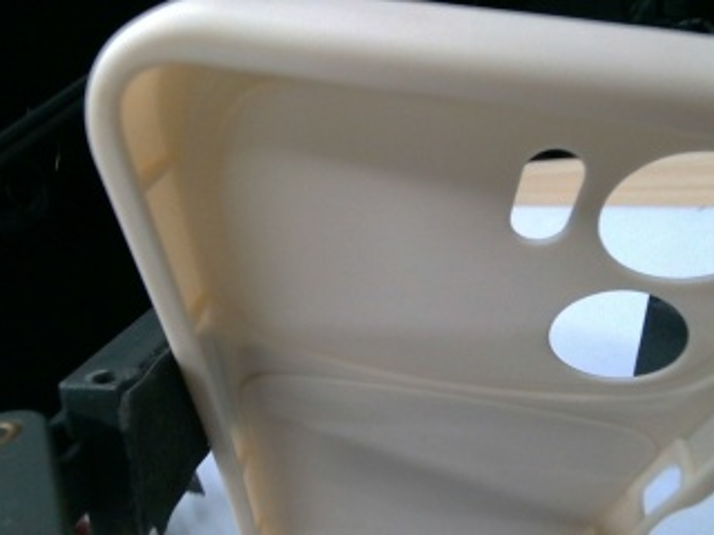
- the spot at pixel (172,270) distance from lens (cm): 6.7
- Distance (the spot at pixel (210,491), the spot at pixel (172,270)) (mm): 378
